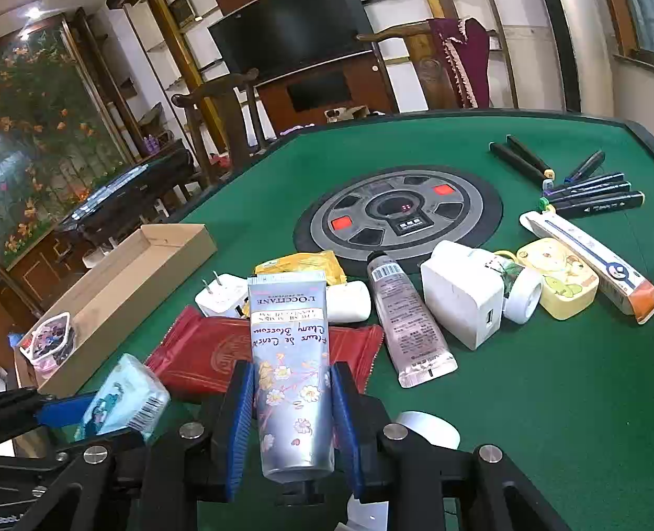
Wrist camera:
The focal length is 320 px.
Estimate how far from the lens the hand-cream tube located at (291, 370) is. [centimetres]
11.3
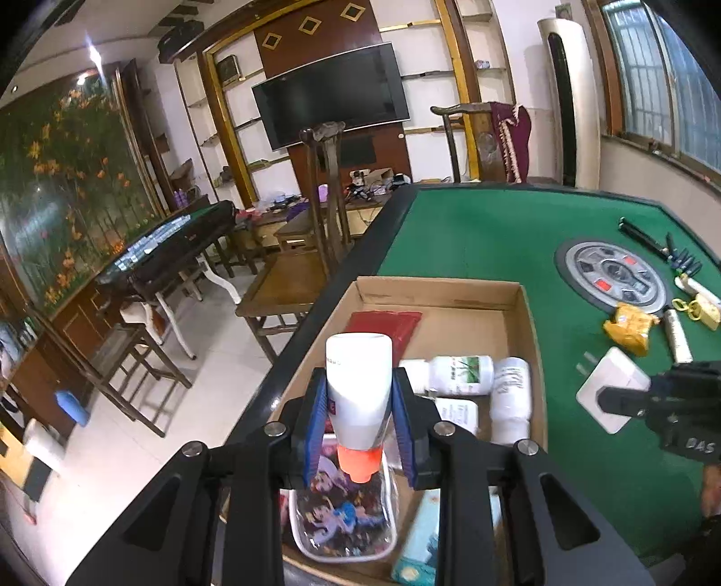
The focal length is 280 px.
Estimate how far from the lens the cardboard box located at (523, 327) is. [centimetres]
24.1
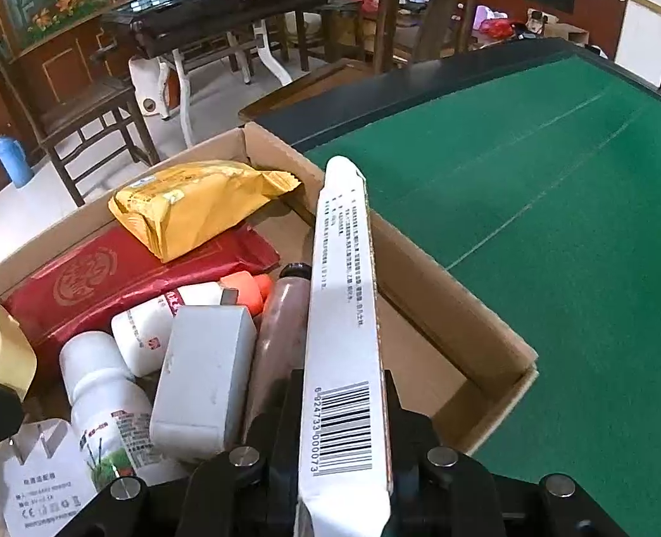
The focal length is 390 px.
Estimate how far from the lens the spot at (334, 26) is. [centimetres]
205.1
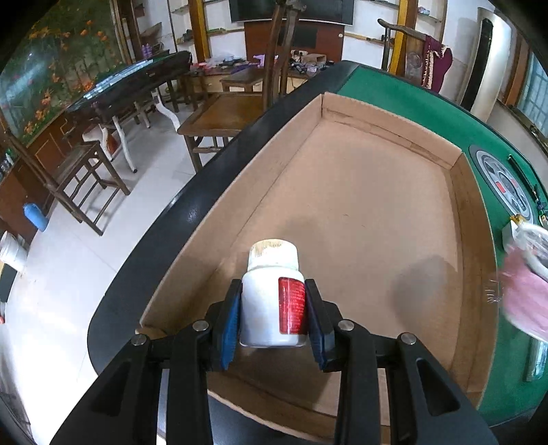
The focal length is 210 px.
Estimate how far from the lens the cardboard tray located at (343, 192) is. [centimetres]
17.7
